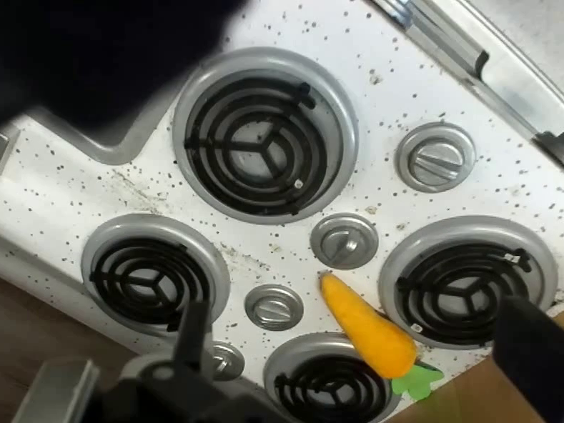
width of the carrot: 0.038 m
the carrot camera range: 0.443 m
